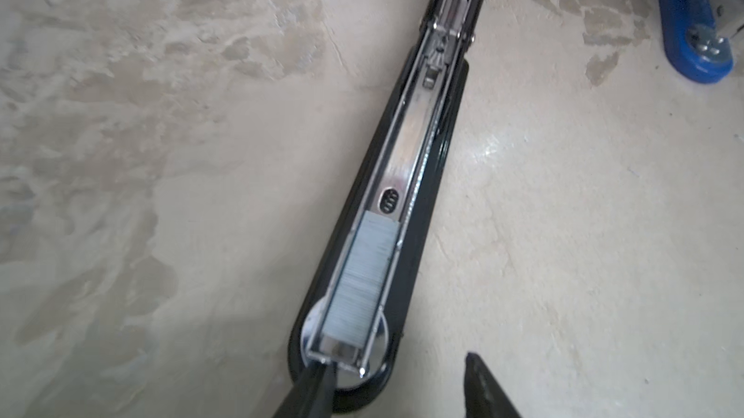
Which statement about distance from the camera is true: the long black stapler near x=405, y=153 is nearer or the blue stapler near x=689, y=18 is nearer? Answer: the long black stapler is nearer
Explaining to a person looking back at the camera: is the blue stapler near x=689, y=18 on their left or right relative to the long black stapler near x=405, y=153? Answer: left
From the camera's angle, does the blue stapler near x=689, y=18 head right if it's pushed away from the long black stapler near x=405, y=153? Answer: yes
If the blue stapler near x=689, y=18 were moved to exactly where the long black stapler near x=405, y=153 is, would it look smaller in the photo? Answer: no
